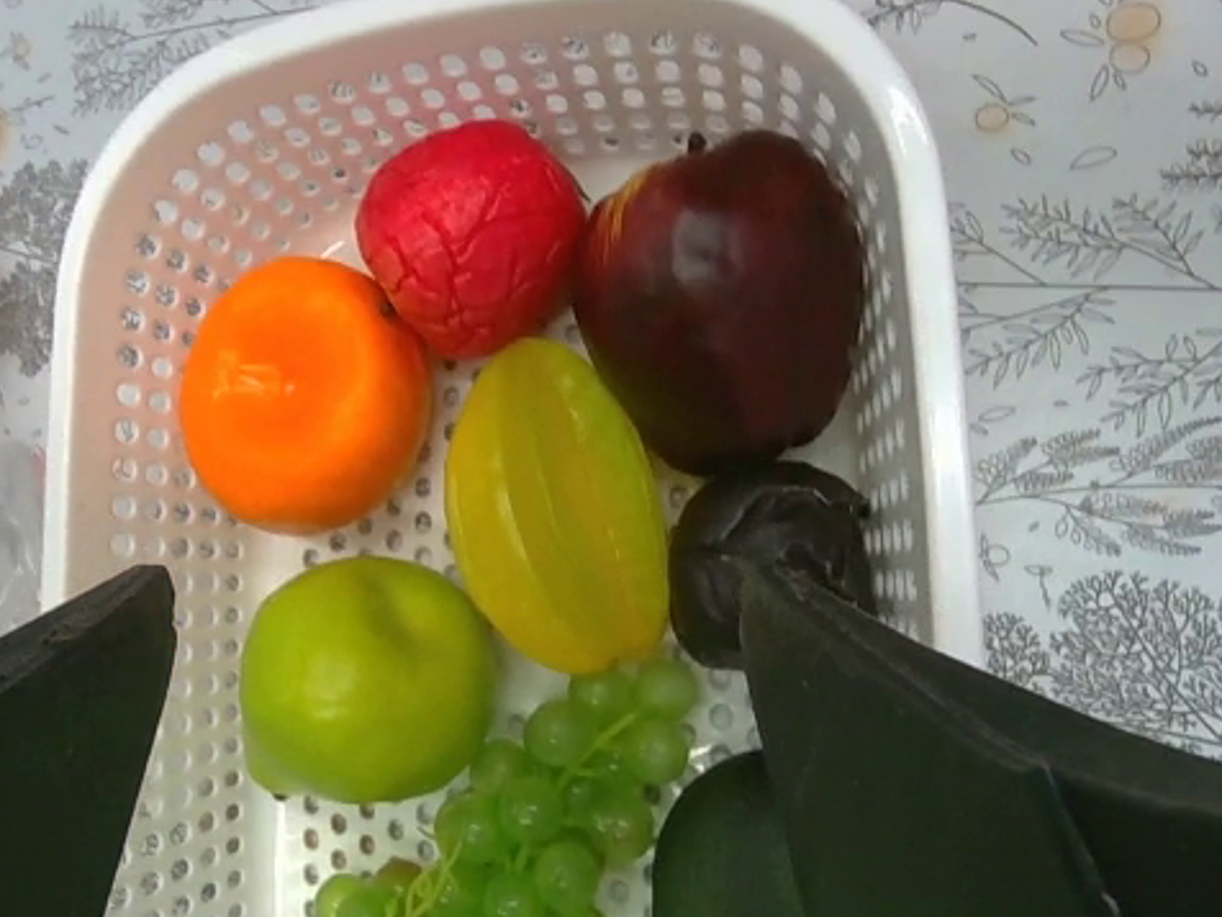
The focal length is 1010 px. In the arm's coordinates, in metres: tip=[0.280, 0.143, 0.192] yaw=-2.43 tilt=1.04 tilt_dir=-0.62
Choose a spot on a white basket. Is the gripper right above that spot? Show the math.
White basket: at (622, 50)
Going straight down, the gripper lands at: (642, 587)
Gap right in the picture ≈ 0.002 m
Gap up in the picture ≈ 0.139 m
Picture right, in the arm's axes = (cos(yaw), sin(yaw)) = (cos(-2.43), sin(-2.43)) = (-0.757, -0.653)
Picture up, in the arm's axes = (-sin(yaw), cos(yaw)) = (0.653, -0.757)
Move = gap right × picture right + gap up × picture up = 0.002 × (-0.757, -0.653) + 0.139 × (0.653, -0.757) = (0.089, -0.107) m
Goal = tip + move = (0.280, 0.143) + (0.089, -0.107) = (0.369, 0.036) m
Distance to move = √(0.089² + (-0.107)²) = 0.139 m
Lined up (within 0.02 m)? 0.139 ≥ 0.02, so no
